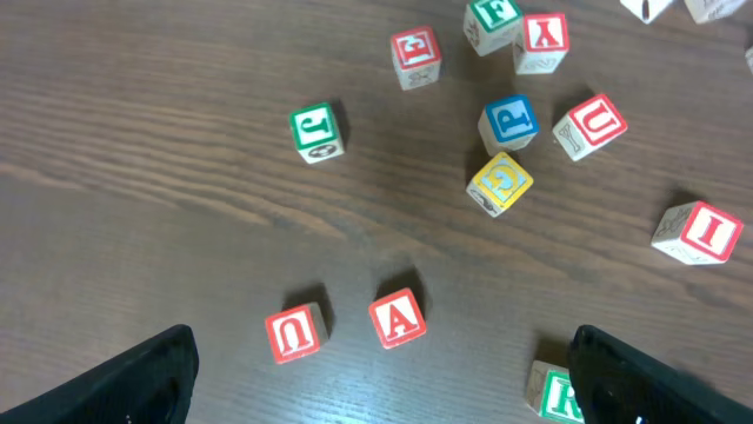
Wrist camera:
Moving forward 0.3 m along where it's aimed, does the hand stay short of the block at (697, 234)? no
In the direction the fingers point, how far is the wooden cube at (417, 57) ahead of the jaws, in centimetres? To be level with the wooden cube at (417, 57), the gripper must still advance 22.4 cm.
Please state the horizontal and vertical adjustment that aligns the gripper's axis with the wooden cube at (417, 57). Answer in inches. Aligning the claw with the wooden cube at (417, 57) in the gripper's own frame takes 1.1 in right and 2.0 in up.
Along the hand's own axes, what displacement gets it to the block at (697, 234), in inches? The fingertips will meet the block at (697, 234) after a gripper-frame move of 7.9 in right, 1.8 in down and 5.4 in forward.
